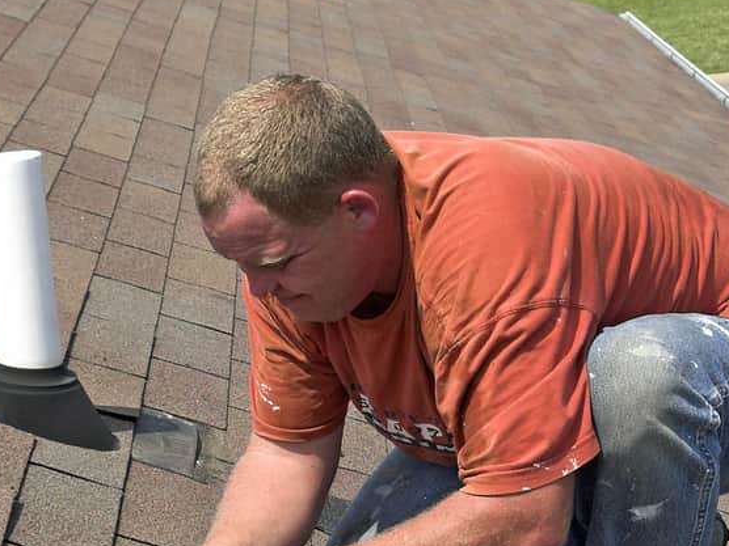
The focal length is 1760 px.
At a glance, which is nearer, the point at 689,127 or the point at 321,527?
the point at 321,527

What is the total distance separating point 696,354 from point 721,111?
9.50 m

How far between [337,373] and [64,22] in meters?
4.85

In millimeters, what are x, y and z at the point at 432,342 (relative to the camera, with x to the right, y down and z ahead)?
(116, 120, 3056)

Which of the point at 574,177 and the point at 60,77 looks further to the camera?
the point at 60,77

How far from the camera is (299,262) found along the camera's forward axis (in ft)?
9.96

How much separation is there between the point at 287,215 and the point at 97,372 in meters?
1.42

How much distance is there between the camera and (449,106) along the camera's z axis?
29.9ft

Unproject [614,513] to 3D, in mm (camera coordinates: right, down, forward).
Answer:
(445, 430, 3153)

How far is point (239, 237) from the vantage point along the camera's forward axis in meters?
3.02

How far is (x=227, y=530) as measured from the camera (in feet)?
10.9

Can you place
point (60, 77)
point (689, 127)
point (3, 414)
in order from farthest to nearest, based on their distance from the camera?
point (689, 127) > point (60, 77) > point (3, 414)

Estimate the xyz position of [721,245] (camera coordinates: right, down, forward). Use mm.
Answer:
(705, -54, 3510)

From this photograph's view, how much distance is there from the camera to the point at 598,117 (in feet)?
33.9

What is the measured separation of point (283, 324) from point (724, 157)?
7483mm

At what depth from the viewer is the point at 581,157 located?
325cm

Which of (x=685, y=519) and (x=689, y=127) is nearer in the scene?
(x=685, y=519)

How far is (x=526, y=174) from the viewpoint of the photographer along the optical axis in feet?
10.1

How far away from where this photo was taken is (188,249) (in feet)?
17.9

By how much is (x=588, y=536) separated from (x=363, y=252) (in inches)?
27.3

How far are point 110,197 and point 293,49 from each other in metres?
3.72

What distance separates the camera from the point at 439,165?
3096 millimetres

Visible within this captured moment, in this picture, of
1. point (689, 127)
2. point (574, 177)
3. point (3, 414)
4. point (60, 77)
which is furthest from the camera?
point (689, 127)
